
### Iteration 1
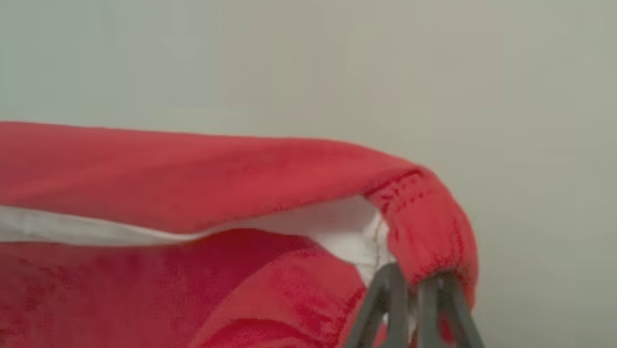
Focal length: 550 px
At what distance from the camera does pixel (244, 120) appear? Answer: 42.9 cm.
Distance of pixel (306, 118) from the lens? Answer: 39.2 cm.

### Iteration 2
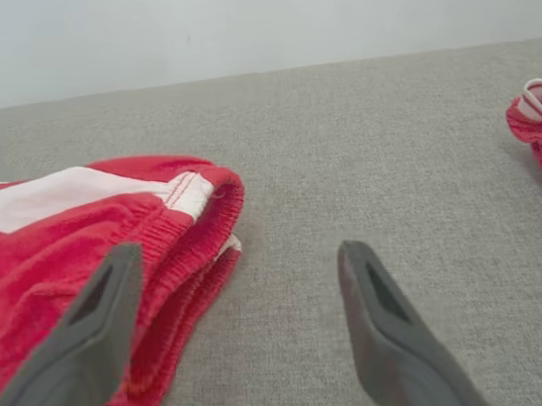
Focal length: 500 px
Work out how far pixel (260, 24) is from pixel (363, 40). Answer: 11.4 cm.

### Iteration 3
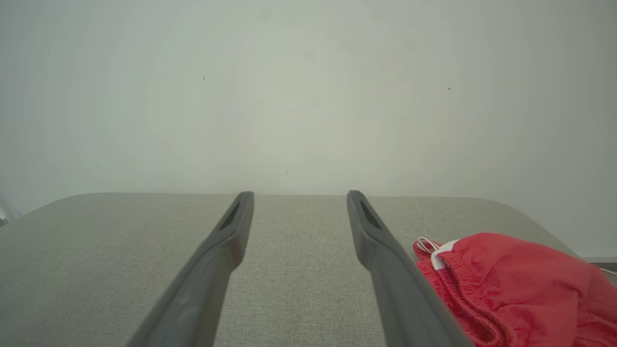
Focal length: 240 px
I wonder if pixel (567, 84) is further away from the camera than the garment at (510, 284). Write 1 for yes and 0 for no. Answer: 1
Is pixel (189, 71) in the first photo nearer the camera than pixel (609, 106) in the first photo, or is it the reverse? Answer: Pixel (609, 106) in the first photo.
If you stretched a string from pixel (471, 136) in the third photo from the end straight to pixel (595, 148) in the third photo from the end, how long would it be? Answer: 7.3 cm.

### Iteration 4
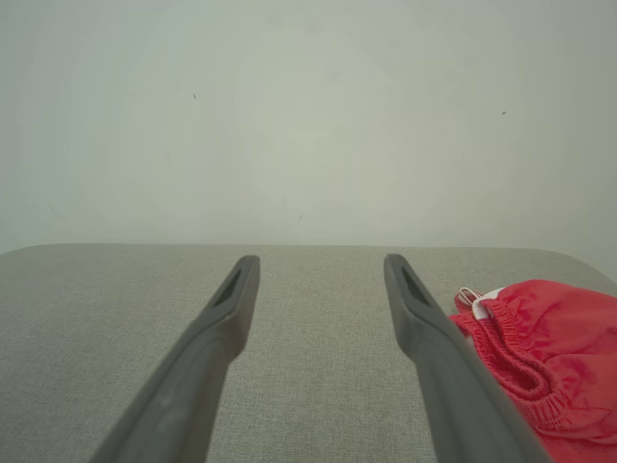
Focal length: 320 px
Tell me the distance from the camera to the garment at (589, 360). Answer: 19.2 cm.
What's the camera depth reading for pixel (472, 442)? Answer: 5.1 cm.
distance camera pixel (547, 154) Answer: 54.4 cm.
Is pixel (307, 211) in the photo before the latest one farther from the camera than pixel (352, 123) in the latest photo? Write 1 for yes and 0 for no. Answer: 0
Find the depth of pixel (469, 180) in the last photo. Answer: 58.5 cm.
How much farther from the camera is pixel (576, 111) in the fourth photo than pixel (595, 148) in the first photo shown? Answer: 23.5 cm.
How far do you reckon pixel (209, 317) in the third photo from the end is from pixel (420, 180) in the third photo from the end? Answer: 13.0 cm.
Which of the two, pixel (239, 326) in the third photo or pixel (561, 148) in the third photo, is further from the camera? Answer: Pixel (561, 148) in the third photo.
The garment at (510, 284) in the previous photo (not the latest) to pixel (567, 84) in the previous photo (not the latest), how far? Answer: 54.7 cm.
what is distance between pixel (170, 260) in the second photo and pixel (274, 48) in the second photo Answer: 43.5 cm.
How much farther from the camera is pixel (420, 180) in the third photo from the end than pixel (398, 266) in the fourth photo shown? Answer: 15.7 cm.
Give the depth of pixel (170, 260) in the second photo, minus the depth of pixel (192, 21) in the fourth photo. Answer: -38.2 cm.
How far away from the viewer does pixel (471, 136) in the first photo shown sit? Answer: 32.0 cm.
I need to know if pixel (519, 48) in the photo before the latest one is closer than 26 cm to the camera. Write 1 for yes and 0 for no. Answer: 0
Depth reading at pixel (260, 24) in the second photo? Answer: 55.3 cm.
